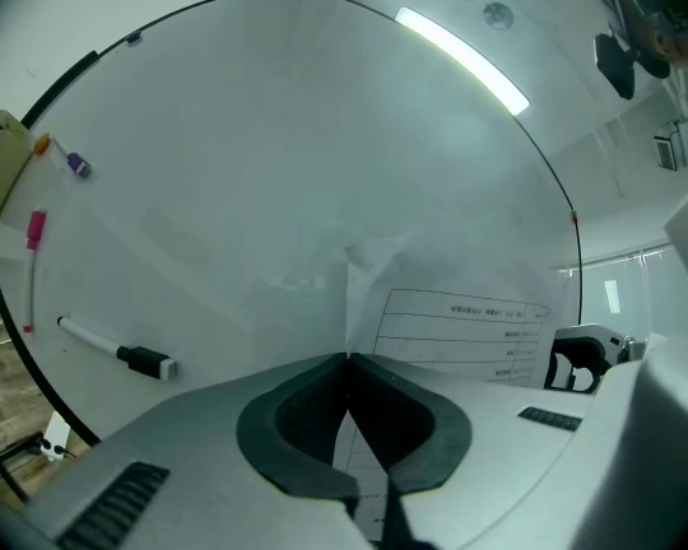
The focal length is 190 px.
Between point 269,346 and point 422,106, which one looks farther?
point 422,106

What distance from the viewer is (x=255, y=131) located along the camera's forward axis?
0.126m

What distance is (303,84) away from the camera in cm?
14.3

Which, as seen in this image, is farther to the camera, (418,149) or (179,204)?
(418,149)

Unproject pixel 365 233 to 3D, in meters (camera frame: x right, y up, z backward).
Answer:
(0.016, 0.031, -0.143)

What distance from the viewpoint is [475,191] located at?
177 mm

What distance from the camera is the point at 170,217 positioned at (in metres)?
0.104

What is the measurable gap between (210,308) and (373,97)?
0.259 meters

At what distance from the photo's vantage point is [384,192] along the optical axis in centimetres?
15.2

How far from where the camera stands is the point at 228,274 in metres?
0.114

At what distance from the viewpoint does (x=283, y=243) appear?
0.412 feet

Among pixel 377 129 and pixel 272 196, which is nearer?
pixel 272 196

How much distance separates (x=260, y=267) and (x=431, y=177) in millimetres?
178

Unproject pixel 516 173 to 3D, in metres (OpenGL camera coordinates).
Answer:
(0.242, 0.138, -0.193)

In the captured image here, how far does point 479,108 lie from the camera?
18.5 centimetres

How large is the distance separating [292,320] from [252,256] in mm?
49

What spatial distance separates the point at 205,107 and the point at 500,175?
0.340m

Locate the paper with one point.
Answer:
(461, 326)
